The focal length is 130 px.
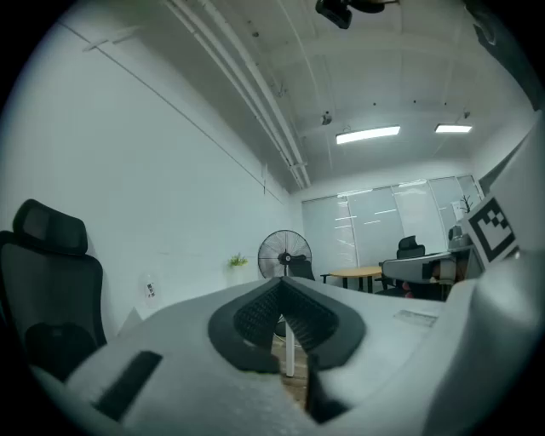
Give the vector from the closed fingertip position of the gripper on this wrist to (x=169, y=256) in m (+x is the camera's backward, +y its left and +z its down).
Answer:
(-0.551, 0.674, 0.201)

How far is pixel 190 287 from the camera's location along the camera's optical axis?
73.6 centimetres

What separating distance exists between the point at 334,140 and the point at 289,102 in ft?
4.477

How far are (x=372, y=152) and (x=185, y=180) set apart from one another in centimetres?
388.1

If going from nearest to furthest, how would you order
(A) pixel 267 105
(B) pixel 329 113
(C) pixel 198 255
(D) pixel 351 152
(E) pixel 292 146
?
(C) pixel 198 255 → (A) pixel 267 105 → (E) pixel 292 146 → (B) pixel 329 113 → (D) pixel 351 152

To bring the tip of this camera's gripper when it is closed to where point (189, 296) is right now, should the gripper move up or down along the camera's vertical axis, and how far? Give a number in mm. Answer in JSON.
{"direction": "down", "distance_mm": 502}

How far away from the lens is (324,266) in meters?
2.516

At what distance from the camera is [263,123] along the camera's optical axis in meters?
1.482

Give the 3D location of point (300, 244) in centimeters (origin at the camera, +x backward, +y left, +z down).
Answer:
(-180.4, -36.0, 40.6)

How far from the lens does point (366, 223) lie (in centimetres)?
238.3

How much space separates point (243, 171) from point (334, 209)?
2.168m

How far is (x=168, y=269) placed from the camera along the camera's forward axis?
632mm

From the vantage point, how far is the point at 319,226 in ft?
9.212

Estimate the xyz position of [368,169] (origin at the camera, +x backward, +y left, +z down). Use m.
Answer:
(-2.592, -2.232, -1.125)

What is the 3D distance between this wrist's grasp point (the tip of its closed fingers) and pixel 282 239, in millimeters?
1692

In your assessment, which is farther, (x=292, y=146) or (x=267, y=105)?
(x=292, y=146)

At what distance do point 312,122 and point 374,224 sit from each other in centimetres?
253.6

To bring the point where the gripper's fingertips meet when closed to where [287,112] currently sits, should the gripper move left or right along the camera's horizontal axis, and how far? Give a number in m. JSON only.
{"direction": "right", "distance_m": 0.181}

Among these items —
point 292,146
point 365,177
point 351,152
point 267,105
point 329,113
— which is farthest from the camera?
point 351,152

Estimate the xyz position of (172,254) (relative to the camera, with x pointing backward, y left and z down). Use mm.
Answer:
(-681, 660, 242)

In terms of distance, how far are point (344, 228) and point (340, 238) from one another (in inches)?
9.47

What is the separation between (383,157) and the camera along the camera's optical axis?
248.6 cm

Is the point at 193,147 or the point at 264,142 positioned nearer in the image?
the point at 193,147

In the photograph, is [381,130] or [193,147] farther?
[381,130]

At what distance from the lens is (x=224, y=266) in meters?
1.063

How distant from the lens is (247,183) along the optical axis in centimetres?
160.2

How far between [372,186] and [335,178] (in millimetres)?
880
